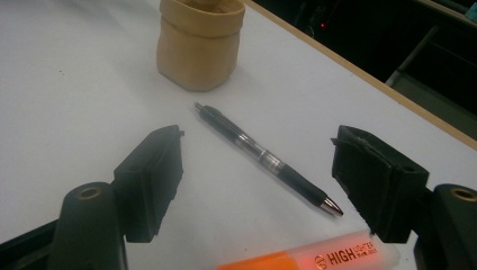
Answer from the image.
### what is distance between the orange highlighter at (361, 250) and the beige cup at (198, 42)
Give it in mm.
193

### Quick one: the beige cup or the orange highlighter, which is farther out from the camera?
beige cup

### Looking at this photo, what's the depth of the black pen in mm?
212

